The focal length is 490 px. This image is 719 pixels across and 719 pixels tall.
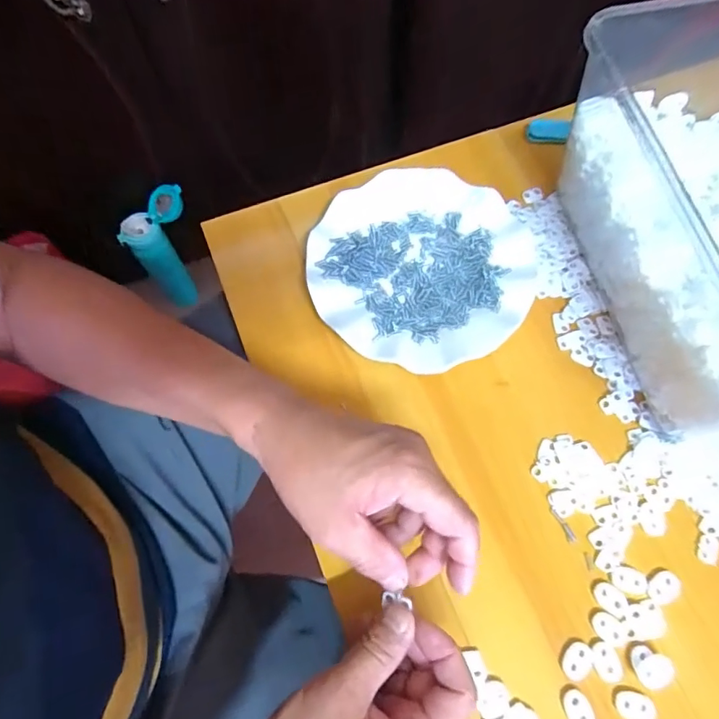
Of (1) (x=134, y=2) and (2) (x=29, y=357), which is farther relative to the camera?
(1) (x=134, y=2)

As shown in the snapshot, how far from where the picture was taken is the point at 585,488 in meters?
0.354

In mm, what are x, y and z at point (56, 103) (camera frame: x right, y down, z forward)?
(-427, -361, 711)

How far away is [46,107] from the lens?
71.6 cm

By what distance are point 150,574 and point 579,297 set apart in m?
0.425

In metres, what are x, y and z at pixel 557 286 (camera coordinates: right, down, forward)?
(0.167, -0.061, 0.420)

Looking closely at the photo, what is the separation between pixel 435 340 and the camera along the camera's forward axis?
1.290 ft

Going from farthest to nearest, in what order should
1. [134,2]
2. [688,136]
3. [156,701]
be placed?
[134,2] > [688,136] > [156,701]

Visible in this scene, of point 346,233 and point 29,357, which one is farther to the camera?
point 346,233

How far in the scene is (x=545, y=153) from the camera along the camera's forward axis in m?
0.512

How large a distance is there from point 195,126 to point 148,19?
0.175 metres

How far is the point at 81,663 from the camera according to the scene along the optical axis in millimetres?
274

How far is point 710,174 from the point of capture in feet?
1.321

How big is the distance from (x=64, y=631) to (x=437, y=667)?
21.0 cm

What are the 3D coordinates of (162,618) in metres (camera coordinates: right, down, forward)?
(-0.159, 0.210, 0.388)

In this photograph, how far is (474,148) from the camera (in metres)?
0.503

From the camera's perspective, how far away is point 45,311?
0.314m

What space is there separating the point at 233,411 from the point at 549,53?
934mm

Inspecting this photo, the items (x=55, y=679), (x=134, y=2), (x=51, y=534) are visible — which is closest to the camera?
(x=55, y=679)

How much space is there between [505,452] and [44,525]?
31.7 cm

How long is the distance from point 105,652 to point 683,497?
404 millimetres

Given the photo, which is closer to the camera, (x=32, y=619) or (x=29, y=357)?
(x=32, y=619)

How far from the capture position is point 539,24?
849 mm
